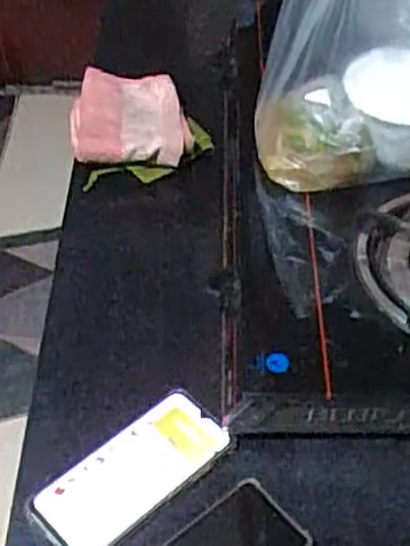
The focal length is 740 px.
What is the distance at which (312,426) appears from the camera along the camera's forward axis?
60.9cm

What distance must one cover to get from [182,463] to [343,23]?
406 millimetres

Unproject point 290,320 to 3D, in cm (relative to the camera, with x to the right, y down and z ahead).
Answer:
(10.9, 6.1, 94.3)

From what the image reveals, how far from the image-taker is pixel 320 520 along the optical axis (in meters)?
0.598

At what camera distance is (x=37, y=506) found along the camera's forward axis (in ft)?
1.934

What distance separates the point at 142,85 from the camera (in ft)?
3.207

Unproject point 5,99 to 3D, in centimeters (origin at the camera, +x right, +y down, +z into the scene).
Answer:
(-61.1, -52.9, 234.4)

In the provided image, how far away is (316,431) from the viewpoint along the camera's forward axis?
612 mm

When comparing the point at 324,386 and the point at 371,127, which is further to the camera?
the point at 371,127

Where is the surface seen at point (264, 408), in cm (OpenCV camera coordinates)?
(4.9, 11.1, 60.4)

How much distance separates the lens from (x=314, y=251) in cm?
81.1

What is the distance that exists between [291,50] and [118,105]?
32.8 cm

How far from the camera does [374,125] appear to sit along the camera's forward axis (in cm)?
68.5

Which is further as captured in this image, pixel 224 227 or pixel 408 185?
pixel 224 227

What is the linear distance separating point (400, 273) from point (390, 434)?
5.71 inches

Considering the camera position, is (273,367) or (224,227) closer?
(273,367)

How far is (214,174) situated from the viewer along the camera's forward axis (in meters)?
0.897

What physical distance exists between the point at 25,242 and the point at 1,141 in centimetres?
48.4

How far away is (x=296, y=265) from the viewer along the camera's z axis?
2.742 feet

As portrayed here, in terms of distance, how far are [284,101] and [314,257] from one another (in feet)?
0.601

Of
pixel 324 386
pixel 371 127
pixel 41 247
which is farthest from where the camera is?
pixel 41 247

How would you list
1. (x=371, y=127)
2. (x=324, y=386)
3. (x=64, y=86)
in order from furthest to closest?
1. (x=64, y=86)
2. (x=371, y=127)
3. (x=324, y=386)

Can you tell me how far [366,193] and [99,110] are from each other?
0.385m
